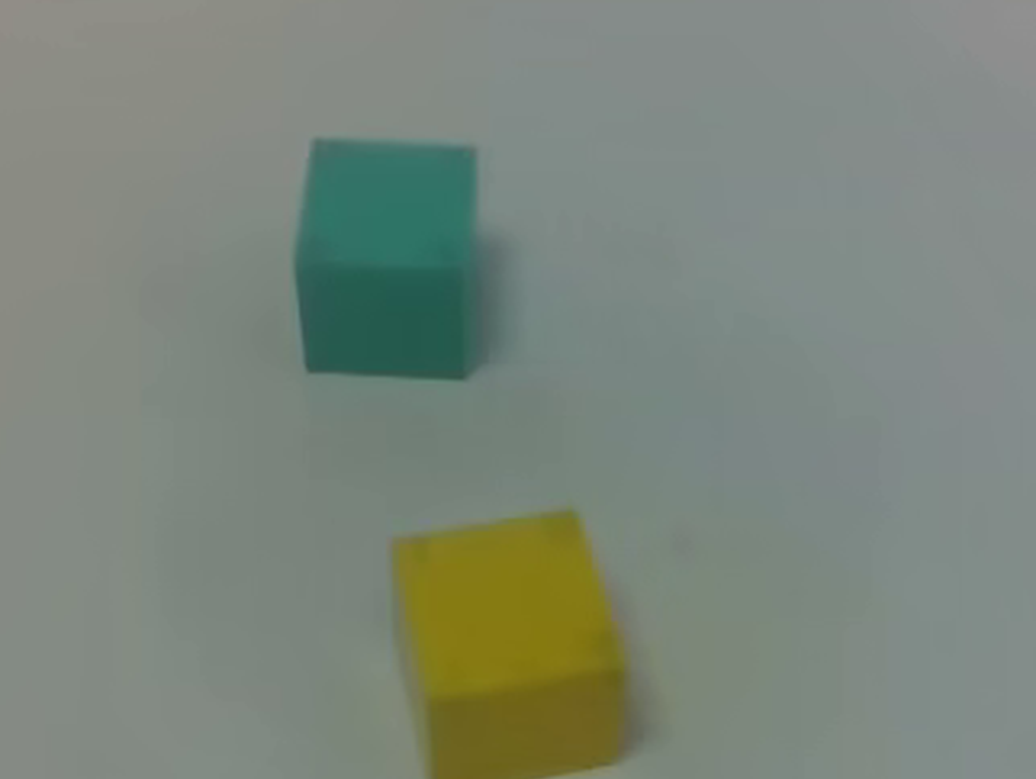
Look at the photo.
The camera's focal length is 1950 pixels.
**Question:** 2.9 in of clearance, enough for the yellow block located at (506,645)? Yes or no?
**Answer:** yes

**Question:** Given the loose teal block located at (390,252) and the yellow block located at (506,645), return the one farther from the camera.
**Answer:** the loose teal block

